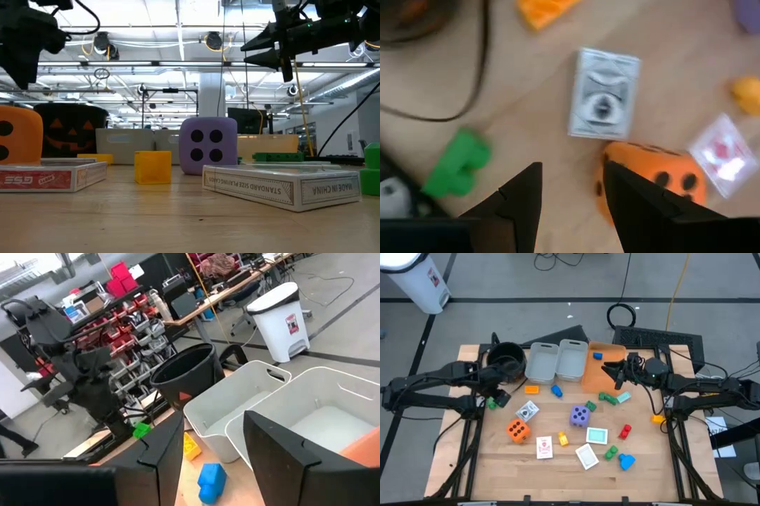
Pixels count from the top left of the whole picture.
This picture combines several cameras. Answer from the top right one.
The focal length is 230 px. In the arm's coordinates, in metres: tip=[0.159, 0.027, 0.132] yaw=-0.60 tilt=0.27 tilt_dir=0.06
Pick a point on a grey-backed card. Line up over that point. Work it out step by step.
Grey-backed card: pixel (604, 104)
Where the gripper would land: (533, 124)
Gap right in the picture ≈ 0.071 m
Gap up in the picture ≈ 0.020 m
Picture right, in the arm's axes = (cos(yaw), sin(yaw)) = (cos(-0.60), sin(-0.60)) = (0.825, -0.565)
Picture up, in the arm's axes = (-sin(yaw), cos(yaw)) = (0.565, 0.825)
Move = gap right * picture right + gap up * picture up = 0.071 * (0.825, -0.565) + 0.020 * (0.565, 0.825) = (0.070, -0.024) m
Target = tip + move = (0.159, 0.027) + (0.070, -0.024) = (0.229, 0.003) m
Length of the move = sqrt(0.070^2 + (-0.024)^2) = 0.074 m
Lined up to begin with (within 0.02 m)? 0.074 >= 0.02, so no
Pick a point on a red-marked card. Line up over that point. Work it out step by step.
Red-marked card: pixel (721, 149)
Where the gripper would land: (533, 124)
Gap right in the picture ≈ 0.245 m
Gap up in the picture ≈ -0.043 m
Picture right, in the arm's axes = (cos(yaw), sin(yaw)) = (cos(-0.60), sin(-0.60)) = (0.825, -0.565)
Picture up, in the arm's axes = (-sin(yaw), cos(yaw)) = (0.565, 0.825)
Move = gap right * picture right + gap up * picture up = 0.245 * (0.825, -0.565) + (-0.043) * (0.565, 0.825) = (0.178, -0.174) m
Target = tip + move = (0.159, 0.027) + (0.178, -0.174) = (0.337, -0.147) m
Length of the move = sqrt(0.178^2 + (-0.174)^2) = 0.249 m
Lined up to begin with (within 0.02 m)? 0.249 >= 0.02, so no
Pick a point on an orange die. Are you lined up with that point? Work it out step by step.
Orange die: pixel (660, 176)
Where the gripper would land: (533, 124)
Gap right in the picture ≈ 0.092 m
Gap up in the picture ≈ -0.034 m
Picture right, in the arm's axes = (cos(yaw), sin(yaw)) = (cos(-0.60), sin(-0.60)) = (0.825, -0.565)
Picture up, in the arm's axes = (-sin(yaw), cos(yaw)) = (0.565, 0.825)
Move = gap right * picture right + gap up * picture up = 0.092 * (0.825, -0.565) + (-0.034) * (0.565, 0.825) = (0.057, -0.080) m
Target = tip + move = (0.159, 0.027) + (0.057, -0.080) = (0.216, -0.053) m
Length of the move = sqrt(0.057^2 + (-0.080)^2) = 0.098 m
Lined up (within 0.02 m)? 0.098 >= 0.02, so no
